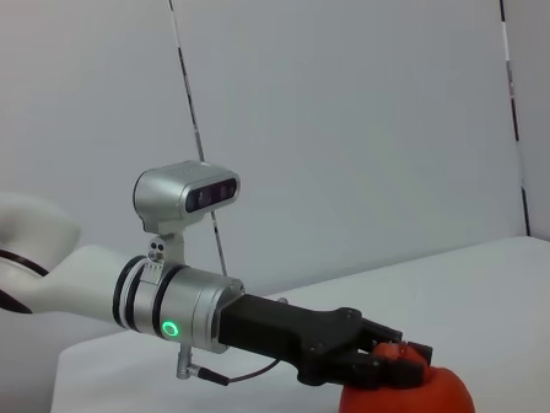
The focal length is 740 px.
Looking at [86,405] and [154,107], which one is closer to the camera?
[86,405]

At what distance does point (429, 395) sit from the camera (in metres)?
0.46

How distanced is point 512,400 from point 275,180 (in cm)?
42.3

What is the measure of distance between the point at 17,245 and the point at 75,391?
0.18 meters

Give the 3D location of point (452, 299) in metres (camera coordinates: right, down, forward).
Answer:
(0.184, 0.097, 0.769)

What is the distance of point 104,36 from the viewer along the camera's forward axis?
2.641 feet

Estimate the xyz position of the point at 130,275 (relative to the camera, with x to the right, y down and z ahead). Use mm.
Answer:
(-107, 52, 559)

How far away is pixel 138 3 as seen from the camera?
0.81 m

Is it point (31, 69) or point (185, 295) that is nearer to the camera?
point (185, 295)

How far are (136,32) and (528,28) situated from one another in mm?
445

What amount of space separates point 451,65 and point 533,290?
298mm

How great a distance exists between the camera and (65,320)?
844mm

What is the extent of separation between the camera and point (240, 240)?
2.904ft

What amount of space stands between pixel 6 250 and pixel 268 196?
0.35 metres

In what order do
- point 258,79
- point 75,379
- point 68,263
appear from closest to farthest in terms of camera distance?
point 68,263 → point 75,379 → point 258,79

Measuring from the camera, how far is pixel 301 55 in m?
0.86

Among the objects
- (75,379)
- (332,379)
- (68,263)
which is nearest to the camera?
(332,379)

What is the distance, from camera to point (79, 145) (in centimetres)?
82.4

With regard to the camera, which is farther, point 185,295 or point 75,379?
point 75,379

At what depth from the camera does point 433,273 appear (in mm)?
870

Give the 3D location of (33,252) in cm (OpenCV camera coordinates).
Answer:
(-19.1, 3.7, 59.9)

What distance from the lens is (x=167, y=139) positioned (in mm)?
843

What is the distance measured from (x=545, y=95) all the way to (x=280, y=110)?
1.007 feet
